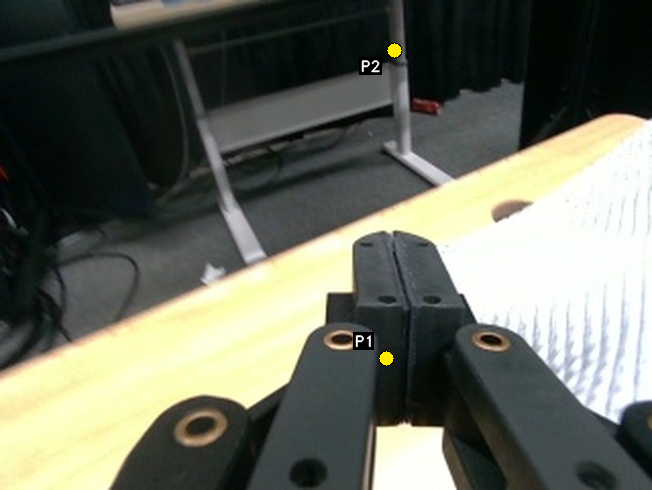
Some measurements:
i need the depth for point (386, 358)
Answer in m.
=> approximately 0.08 metres
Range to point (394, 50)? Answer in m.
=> approximately 1.56 metres
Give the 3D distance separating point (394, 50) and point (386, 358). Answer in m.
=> approximately 1.66 metres
